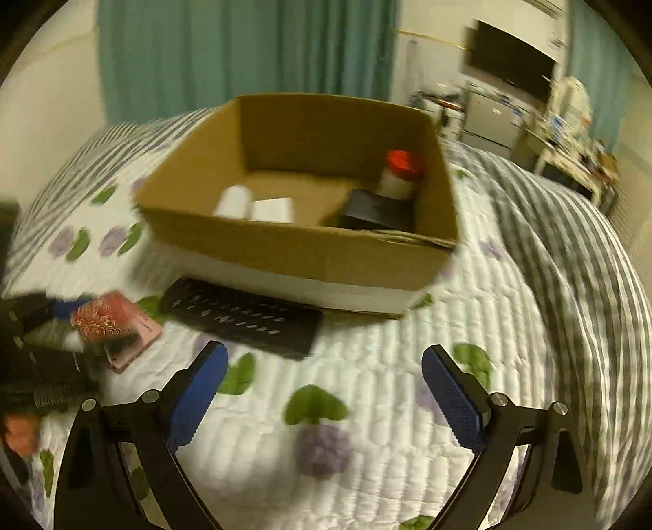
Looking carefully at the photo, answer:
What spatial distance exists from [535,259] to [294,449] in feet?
0.932

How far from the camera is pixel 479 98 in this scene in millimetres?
1076

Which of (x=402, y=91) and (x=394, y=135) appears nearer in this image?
(x=394, y=135)

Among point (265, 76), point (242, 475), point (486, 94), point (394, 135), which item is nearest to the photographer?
point (242, 475)

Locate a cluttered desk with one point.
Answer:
(571, 138)

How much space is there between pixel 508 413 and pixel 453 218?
0.110m

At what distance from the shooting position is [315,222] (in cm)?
26.2

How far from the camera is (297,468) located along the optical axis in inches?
5.20

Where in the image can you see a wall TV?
(509, 65)

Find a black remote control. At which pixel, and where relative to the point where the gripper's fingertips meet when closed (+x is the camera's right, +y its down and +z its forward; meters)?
(241,316), offset (-0.069, -0.003, 0.062)

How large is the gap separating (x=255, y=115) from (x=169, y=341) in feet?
0.835

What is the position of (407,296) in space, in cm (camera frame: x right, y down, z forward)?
(5.6, 1.6, 16.8)

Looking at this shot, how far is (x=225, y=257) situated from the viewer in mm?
157

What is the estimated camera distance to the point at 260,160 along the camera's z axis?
11.74 inches

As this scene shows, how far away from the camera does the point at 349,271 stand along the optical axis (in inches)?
5.86

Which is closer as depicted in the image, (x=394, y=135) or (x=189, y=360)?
(x=189, y=360)

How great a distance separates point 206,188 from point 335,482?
28.0 cm

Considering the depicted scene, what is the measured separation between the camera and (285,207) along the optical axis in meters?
0.243

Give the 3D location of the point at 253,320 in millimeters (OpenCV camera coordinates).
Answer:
(-57, 37, 190)

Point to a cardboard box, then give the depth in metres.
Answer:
(285, 244), 0.136 metres

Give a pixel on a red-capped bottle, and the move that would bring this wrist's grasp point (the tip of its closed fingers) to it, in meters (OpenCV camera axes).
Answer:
[399,175], offset (0.068, -0.128, 0.084)

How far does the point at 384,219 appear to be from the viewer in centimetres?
22.1
